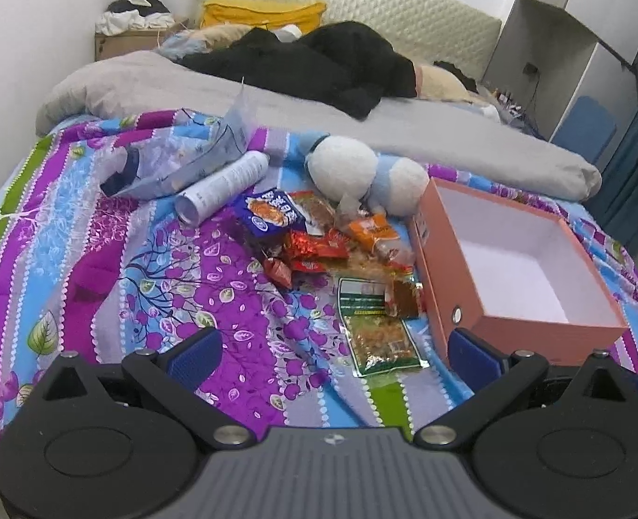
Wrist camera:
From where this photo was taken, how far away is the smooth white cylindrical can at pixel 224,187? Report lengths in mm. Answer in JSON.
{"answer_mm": 554}
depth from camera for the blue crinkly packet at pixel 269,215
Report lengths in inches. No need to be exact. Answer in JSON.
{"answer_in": 20}
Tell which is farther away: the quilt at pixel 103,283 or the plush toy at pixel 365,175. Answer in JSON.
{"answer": "plush toy"}
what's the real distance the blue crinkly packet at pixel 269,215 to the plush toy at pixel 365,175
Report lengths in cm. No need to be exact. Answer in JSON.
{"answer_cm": 20}
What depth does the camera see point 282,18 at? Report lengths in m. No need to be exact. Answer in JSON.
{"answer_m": 1.48}
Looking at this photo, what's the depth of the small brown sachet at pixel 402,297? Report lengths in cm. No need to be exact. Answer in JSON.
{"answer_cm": 50}
